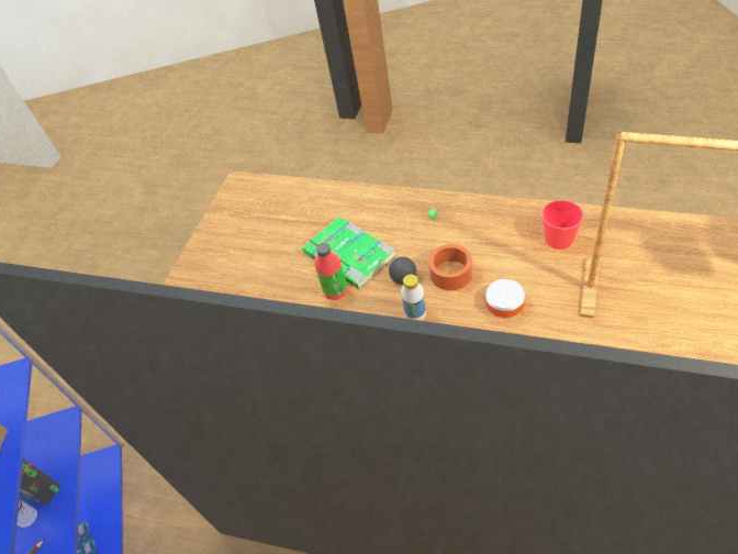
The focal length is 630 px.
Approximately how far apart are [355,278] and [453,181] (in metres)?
1.564

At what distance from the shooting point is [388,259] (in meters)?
1.487

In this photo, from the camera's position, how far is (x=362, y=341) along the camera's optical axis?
0.870 metres

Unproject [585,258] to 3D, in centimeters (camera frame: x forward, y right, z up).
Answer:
(140.2, 49.1, 4.1)

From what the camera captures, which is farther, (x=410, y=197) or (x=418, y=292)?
(x=410, y=197)

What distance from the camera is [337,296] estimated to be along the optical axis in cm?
143.3

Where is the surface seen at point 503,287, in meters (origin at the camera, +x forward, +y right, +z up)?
(1.353, 0.291, -0.022)

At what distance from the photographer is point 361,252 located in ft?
4.906

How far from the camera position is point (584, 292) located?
4.398ft

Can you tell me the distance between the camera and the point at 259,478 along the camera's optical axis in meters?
1.474

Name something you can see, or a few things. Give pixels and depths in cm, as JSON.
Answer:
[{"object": "can", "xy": [504, 298], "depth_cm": 133.4}, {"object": "bottle", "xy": [330, 273], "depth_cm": 137.0}]

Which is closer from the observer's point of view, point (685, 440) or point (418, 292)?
point (685, 440)

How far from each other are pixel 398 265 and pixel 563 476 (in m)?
0.571

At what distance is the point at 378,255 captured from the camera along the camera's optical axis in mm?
1481

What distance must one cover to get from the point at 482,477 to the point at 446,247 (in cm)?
52.2

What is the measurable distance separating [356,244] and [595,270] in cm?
55.2

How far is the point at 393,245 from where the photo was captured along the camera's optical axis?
1522 millimetres
